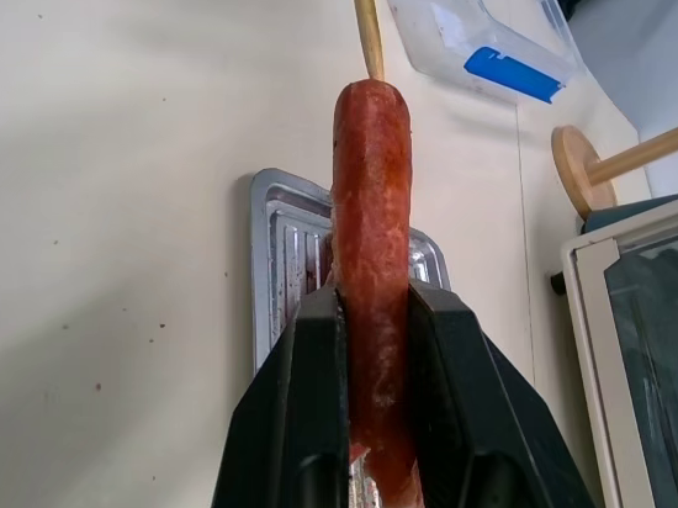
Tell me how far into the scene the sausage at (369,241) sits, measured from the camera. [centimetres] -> 8.8 centimetres.
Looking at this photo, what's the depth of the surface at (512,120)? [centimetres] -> 45.2 centimetres.
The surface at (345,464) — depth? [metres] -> 0.061 metres.
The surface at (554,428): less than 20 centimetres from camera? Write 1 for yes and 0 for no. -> 1
